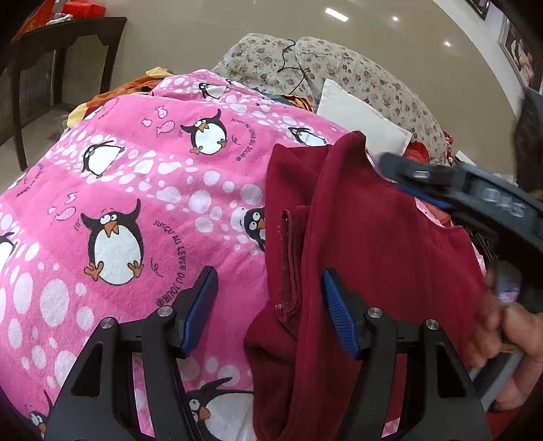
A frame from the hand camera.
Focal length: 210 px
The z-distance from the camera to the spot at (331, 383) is 8.7 cm.
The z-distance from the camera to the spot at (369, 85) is 63.9 cm.
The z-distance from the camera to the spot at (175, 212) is 13.2 cm.
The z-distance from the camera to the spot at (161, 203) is 13.0 cm.
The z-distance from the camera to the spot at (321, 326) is 9.4 cm.
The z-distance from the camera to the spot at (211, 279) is 10.5 cm.
